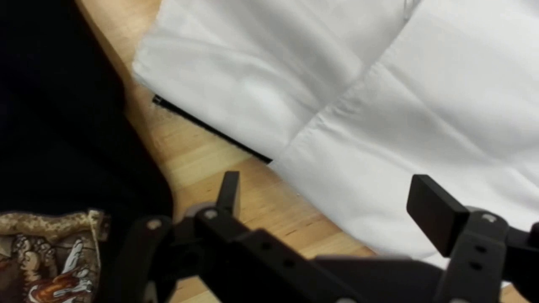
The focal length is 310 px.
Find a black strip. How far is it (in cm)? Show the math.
Location: (158, 100)
Edges: (153, 97), (270, 161)
Apparent span = √((270 − 153)² + (161 − 97)²) = 133 px
Real span ≈ 9.7 cm
Depth = focal length × real span ÷ apparent span = 310 × 9.7 ÷ 133 = 22.6 cm
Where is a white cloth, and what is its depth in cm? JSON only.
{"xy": [362, 119], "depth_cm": 21.4}
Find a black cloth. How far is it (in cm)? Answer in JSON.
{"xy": [77, 165], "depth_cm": 20.0}
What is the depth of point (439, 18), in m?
0.20
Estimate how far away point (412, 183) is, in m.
0.16
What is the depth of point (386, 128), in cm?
21.7
